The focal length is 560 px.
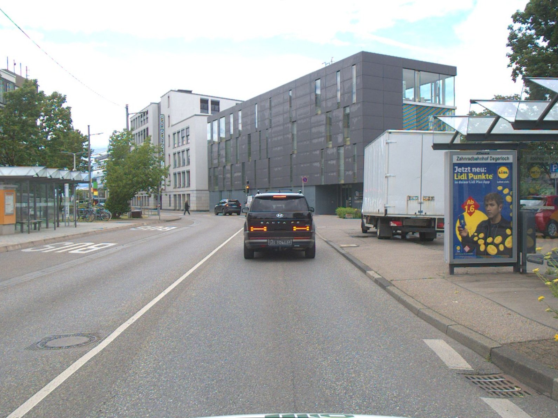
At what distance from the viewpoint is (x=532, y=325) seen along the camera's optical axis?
6315 millimetres

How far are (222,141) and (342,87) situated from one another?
104 ft

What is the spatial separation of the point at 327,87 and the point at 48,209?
30379 mm

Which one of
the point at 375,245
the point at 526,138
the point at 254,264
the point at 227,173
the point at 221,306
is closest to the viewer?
the point at 221,306

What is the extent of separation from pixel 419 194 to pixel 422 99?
124 ft

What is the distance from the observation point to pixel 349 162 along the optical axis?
49.0m

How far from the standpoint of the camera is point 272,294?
9286 mm

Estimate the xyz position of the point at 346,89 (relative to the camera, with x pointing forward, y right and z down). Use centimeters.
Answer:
(4922, 591, -1000)

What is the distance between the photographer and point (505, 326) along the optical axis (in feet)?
20.8

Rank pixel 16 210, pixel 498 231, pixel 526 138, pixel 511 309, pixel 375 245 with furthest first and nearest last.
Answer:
pixel 16 210 > pixel 375 245 > pixel 498 231 > pixel 526 138 > pixel 511 309

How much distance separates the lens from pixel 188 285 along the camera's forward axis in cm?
1026

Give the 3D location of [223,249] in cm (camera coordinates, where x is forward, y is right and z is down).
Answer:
(1763, -173, 122)

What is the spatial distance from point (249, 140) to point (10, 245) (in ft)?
170

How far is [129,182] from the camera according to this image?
4192 centimetres

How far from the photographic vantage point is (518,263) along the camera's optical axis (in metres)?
10.1

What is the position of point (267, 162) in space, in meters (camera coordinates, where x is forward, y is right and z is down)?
(64.46, -1.33, -5.08)

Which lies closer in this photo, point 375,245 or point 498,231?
point 498,231

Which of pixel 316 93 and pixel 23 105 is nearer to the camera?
pixel 23 105

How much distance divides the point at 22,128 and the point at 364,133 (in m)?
26.8

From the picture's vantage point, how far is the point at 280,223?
44.6 feet

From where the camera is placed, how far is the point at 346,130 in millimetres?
49726

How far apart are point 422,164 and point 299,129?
4005 centimetres

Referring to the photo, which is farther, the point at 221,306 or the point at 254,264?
the point at 254,264
